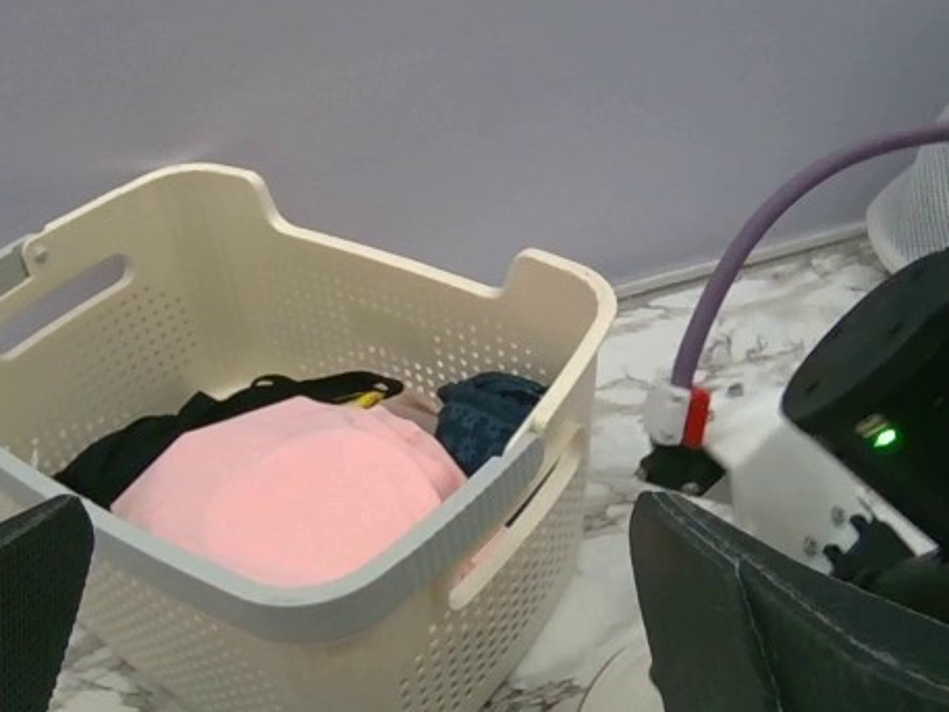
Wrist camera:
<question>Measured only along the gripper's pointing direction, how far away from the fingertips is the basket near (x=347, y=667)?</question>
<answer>7.3 cm</answer>
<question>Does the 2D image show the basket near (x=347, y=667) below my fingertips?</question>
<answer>yes</answer>
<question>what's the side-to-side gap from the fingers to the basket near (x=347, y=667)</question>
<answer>left 1.5 cm</answer>
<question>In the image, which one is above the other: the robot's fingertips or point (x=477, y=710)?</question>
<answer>the robot's fingertips</answer>
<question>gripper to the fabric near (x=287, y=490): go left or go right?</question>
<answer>left</answer>
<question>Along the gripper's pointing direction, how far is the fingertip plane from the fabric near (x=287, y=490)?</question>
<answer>18.0 cm</answer>
